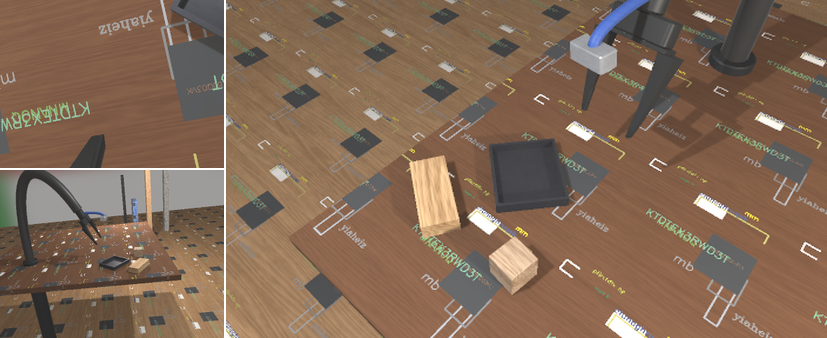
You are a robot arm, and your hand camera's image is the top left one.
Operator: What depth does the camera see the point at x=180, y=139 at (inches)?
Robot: 9.3 inches
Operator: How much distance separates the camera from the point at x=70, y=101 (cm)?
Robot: 26.5 centimeters
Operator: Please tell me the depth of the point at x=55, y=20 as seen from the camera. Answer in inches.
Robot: 10.1 inches
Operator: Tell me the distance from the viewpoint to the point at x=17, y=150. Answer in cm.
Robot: 29.1 centimeters
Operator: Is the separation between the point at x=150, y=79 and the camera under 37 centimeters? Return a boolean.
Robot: True
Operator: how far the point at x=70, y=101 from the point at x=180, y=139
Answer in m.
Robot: 0.111 meters
